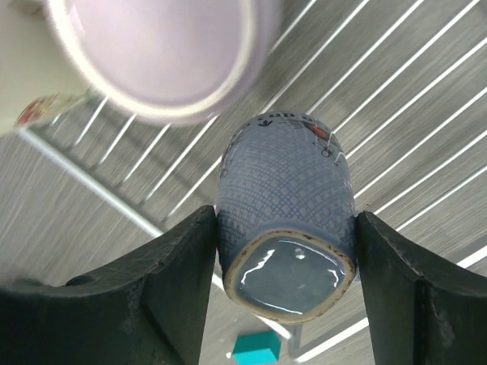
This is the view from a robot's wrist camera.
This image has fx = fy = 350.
- Someone directly in front of the camera, looking back at it, wants to face the mauve mug at [150, 33]. Should they turn right or left?
= right
- Suppose the picture is shown in a mirror. Does the mauve mug at [150, 33] then appear on the right?
= yes
- Taking image rows numbered from the bottom, is the row of the blue-grey mug at [283, 179] minus the row of the mauve mug at [150, 33] negative or positive?
= negative
